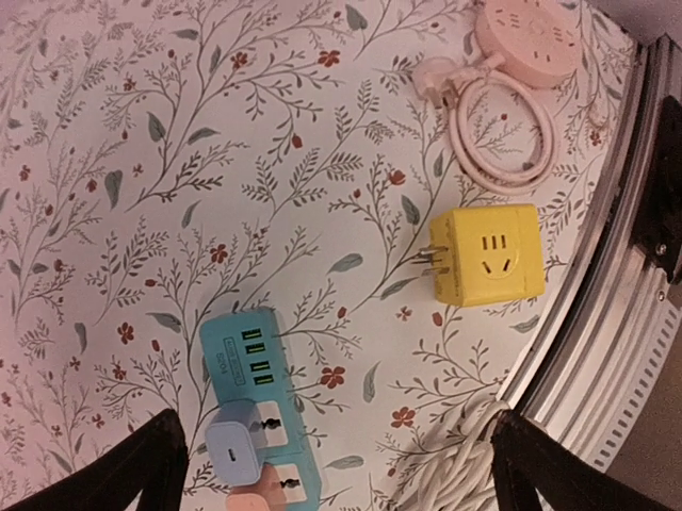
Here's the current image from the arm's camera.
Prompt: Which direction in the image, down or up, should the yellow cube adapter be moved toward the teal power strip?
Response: down

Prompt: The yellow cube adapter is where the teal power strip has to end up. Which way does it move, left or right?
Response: right

